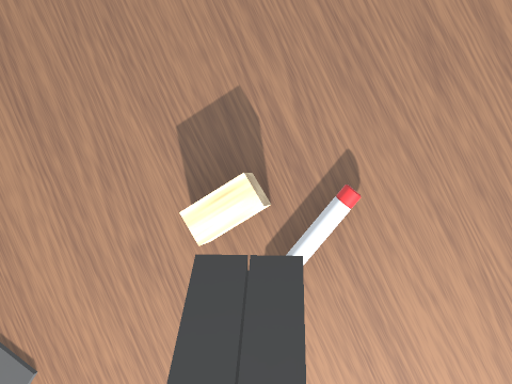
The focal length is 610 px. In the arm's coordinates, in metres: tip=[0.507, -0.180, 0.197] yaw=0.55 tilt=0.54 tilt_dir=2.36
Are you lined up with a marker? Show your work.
Marker: pixel (325, 223)
Where the gripper would land: (328, 215)
Gap right in the picture ≈ -0.002 m
Gap up in the picture ≈ -0.006 m
Picture right, in the arm's axes = (cos(yaw), sin(yaw)) = (cos(0.55), sin(0.55)) = (0.853, 0.523)
Picture up, in the arm's axes = (-sin(yaw), cos(yaw)) = (-0.523, 0.853)
Move = gap right · picture right + gap up · picture up = -0.002 · (0.853, 0.523) + (-0.006) · (-0.523, 0.853) = (0.001, -0.006) m
New position = tip + move = (0.507, -0.180) + (0.001, -0.006) = (0.508, -0.186) m
Distance to move = √(0.001² + (-0.006)²) = 0.006 m
Lined up (within 0.02 m)? 0.006 < 0.02, so yes
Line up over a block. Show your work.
Block: pixel (225, 208)
Where the gripper would land: (328, 215)
Gap right in the picture ≈ -0.075 m
Gap up in the picture ≈ 0.005 m
Picture right, in the arm's axes = (cos(yaw), sin(yaw)) = (cos(0.55), sin(0.55)) = (0.853, 0.523)
Picture up, in the arm's axes = (-sin(yaw), cos(yaw)) = (-0.523, 0.853)
Move = gap right · picture right + gap up · picture up = -0.075 · (0.853, 0.523) + 0.005 · (-0.523, 0.853) = (-0.067, -0.035) m
New position = tip + move = (0.507, -0.180) + (-0.067, -0.035) = (0.440, -0.215) m
Distance to move = √((-0.067)² + (-0.035)²) = 0.076 m
Already lined up (within 0.02 m)? 0.076 ≥ 0.02, so no
